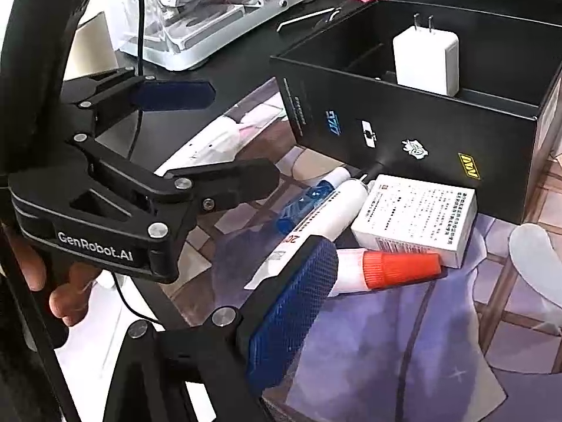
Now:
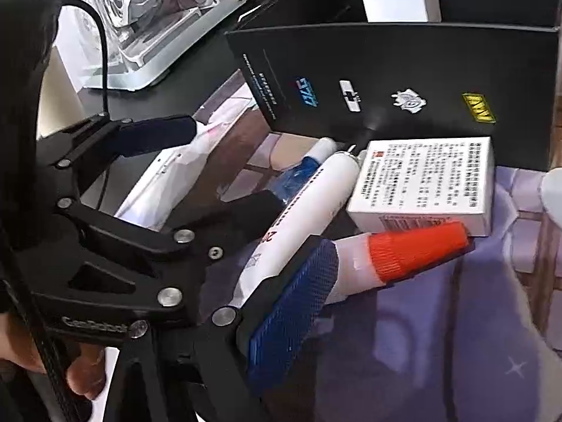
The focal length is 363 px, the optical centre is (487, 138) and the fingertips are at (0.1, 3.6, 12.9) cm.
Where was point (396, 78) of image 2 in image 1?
[408, 129]
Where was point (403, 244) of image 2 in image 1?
[390, 263]
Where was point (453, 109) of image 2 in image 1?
[450, 162]
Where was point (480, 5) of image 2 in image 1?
[494, 66]
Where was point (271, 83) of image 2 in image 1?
[304, 108]
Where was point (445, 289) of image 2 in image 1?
[415, 304]
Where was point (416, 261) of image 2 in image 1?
[398, 278]
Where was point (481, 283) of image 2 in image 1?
[445, 305]
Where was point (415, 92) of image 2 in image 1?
[421, 144]
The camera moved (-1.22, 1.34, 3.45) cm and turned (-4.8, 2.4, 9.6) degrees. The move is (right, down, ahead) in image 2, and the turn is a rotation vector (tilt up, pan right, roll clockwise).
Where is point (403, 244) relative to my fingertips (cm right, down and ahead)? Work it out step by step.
Same point in image 1: (390, 263)
Lens distortion: small
Without the rotation = (390, 263) rotated by (4.8, -2.4, -9.6) degrees = (396, 246)
Parallax in x = 396 - 403 = -7 px, too small to triangulate
Estimated depth ~ 12.5 cm
Right of the camera ~ -3.1 cm
Down from the camera ~ 3.9 cm
From the fingertips = (right, down, depth) - fingertips = (-3.1, 3.9, 12.5) - (0.1, 3.6, 12.9) = (-3.2, 0.3, -0.4) cm
Would closing now pinch that exact spot? maybe
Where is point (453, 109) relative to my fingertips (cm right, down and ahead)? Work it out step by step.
Same point in image 1: (450, 162)
Lens distortion: small
Without the rotation = (450, 162) rotated by (4.8, -2.4, -9.6) degrees = (437, 139)
Parallax in y = 139 - 109 = 30 px
Pixels from centre = 139 - 138 = 1 px
Depth = (focal length * move down - pixels from centre * move ahead) / parallax = (363 * 1.34 - 1 * 3.45) / 30 = (486.42 - 3.45) / 30 = 482.97 / 30 = 16.1 cm
Right of the camera = (x - centre x) * depth / focal length = (453 - 487) * 16.1 / 363 = -1.5 cm
Down from the camera = (y - centre y) * depth / focal length = (109 - 138) * 16.1 / 363 = -1.3 cm
From the fingertips = (right, down, depth) - fingertips = (-1.5, -1.3, 16.1) - (0.1, 3.6, 12.9) = (-1.6, -4.9, 3.2) cm
Would closing now pinch that exact spot? no
